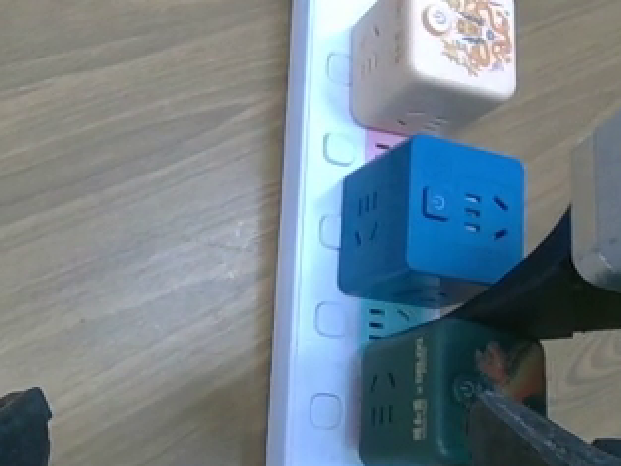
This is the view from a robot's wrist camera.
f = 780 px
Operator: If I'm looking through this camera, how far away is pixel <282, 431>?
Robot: About 13.3 inches.
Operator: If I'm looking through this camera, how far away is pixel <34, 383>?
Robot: About 12.8 inches.
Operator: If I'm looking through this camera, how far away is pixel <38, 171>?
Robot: About 13.8 inches.
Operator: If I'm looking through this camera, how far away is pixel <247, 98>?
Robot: About 15.8 inches.
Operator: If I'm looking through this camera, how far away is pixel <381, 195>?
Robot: About 13.2 inches.
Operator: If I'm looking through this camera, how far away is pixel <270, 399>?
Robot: About 14.0 inches.
